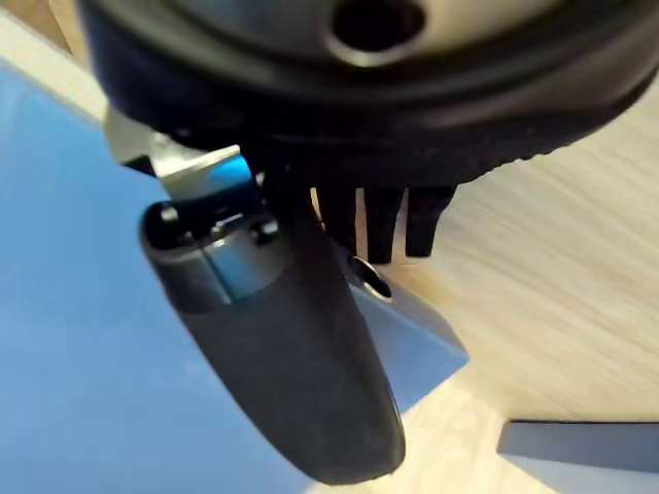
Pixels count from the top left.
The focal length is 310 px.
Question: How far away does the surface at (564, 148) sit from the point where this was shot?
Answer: 13.2 centimeters.

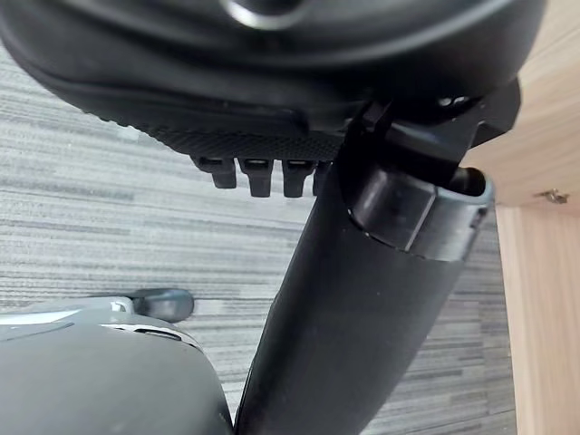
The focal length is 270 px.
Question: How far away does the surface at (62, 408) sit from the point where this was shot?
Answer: 9.3 centimeters.

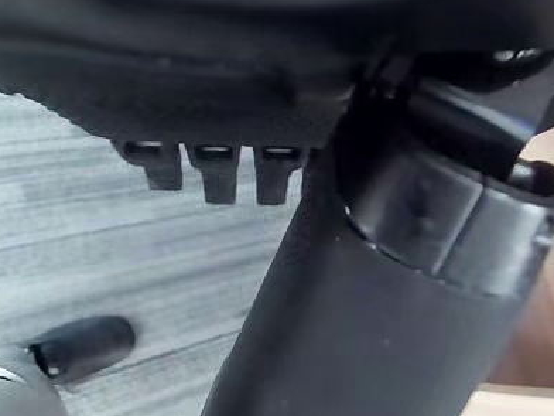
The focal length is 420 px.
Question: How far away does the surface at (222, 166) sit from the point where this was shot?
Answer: 12.8 centimeters.

